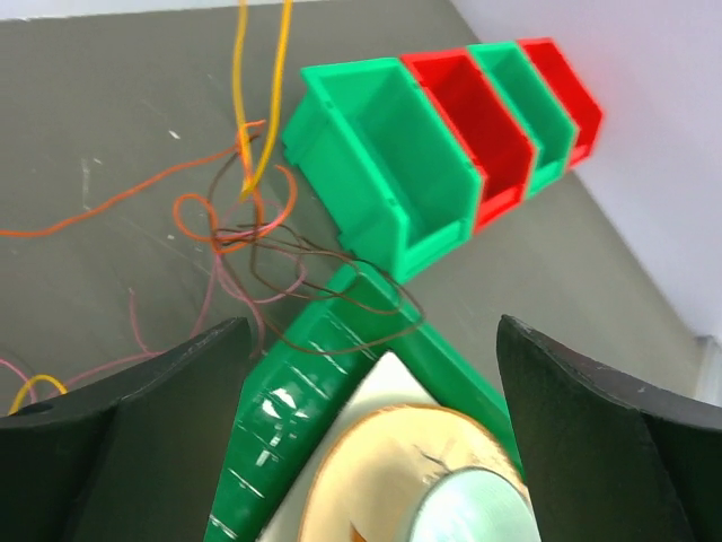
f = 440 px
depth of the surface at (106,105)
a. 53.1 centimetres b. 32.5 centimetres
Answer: b. 32.5 centimetres
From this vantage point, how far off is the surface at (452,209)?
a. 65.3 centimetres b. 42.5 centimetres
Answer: b. 42.5 centimetres
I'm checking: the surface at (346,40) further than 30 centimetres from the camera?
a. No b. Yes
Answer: b. Yes
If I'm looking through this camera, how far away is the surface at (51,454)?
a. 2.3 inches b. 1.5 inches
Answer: a. 2.3 inches
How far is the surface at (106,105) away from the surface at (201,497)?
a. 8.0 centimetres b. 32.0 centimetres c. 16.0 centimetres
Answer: b. 32.0 centimetres
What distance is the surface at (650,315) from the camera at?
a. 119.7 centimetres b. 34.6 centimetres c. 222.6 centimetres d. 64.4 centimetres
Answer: d. 64.4 centimetres
